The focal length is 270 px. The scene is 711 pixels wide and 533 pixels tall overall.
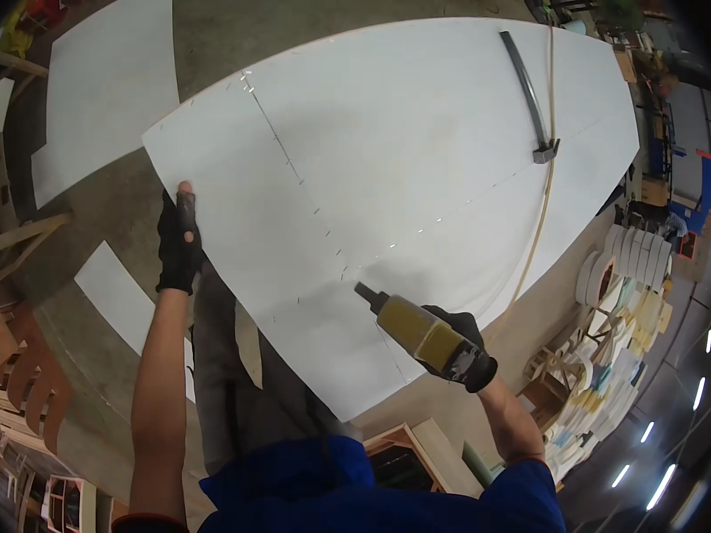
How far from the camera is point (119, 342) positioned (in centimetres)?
100.6

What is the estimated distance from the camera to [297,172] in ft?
1.094

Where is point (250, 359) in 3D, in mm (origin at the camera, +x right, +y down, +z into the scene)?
(-317, 284, 754)

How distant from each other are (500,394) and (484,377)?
39 millimetres

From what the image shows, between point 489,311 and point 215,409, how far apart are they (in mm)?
631

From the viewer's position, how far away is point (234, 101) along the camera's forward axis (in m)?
0.272

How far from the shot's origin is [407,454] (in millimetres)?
2015

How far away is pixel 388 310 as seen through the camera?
1.057ft

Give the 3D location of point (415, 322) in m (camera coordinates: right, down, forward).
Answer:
(0.065, 0.060, 0.285)

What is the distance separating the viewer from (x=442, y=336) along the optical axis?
263 millimetres

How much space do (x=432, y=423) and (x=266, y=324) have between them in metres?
2.375

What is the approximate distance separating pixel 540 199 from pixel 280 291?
1.947 feet

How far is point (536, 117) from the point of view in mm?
447

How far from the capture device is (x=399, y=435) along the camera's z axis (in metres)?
2.038

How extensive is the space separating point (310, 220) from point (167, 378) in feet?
0.895

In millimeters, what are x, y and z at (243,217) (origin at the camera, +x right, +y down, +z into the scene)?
(-144, -64, 329)

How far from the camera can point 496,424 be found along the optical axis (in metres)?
0.317
